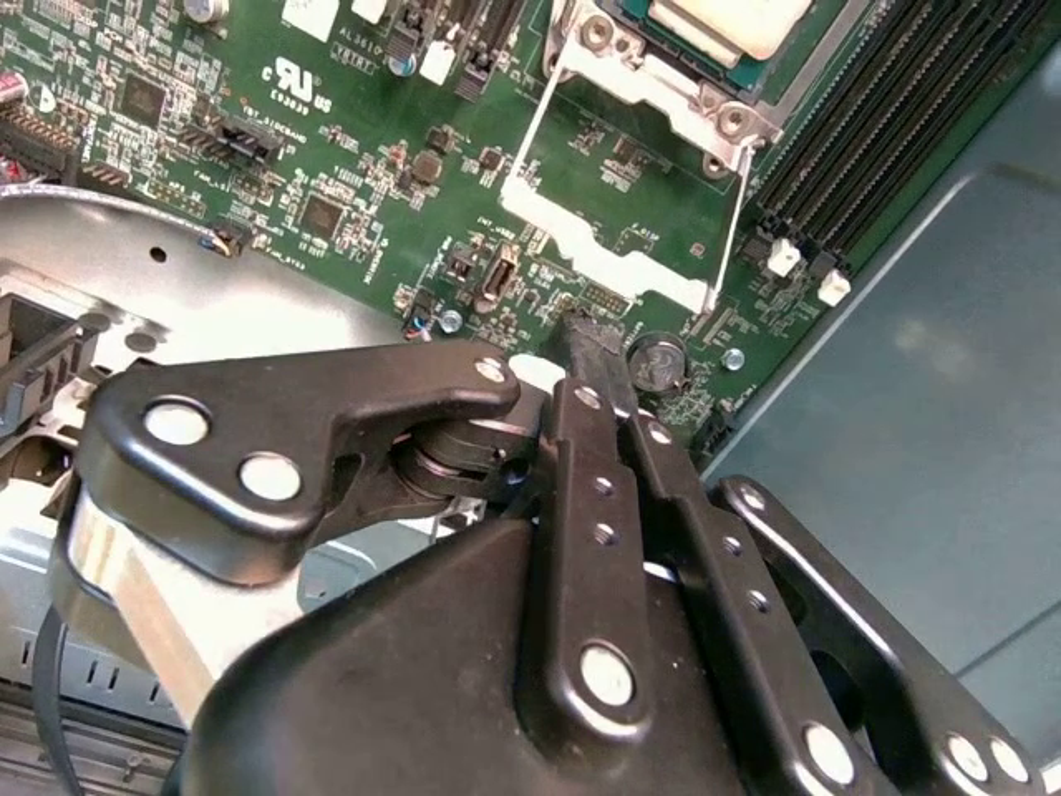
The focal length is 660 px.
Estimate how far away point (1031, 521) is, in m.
0.135
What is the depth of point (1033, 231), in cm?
16.5
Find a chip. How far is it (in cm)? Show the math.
Location: (141, 103)
Endpoints: (123, 94), (162, 107)
Size in the image = sqrt((162 - 123)**2 + (107 - 94)**2) = 41 px
Physical size ~ 1.1 cm
Depth = focal length * physical size / size in the image = 660 * 1.1 / 41 = 17.7 cm
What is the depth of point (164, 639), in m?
0.065
